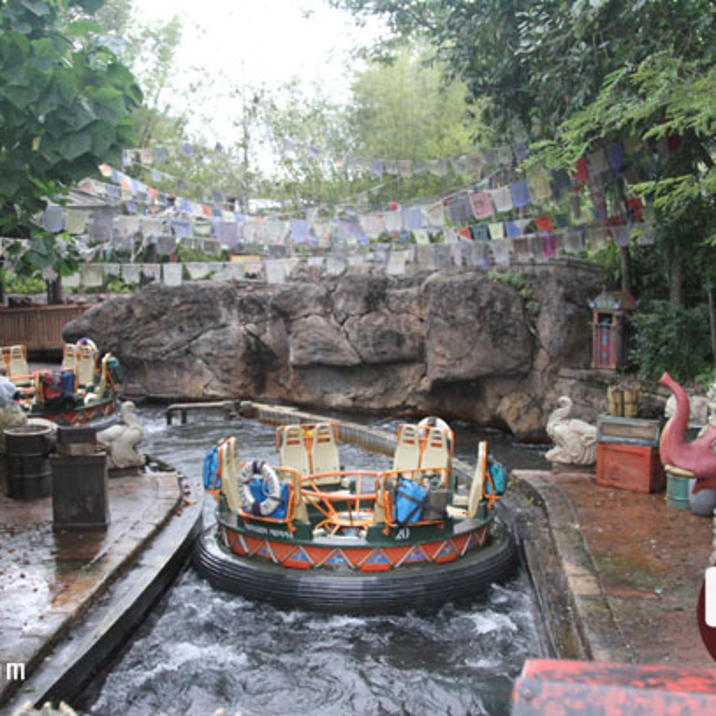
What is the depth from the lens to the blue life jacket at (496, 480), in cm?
982.0
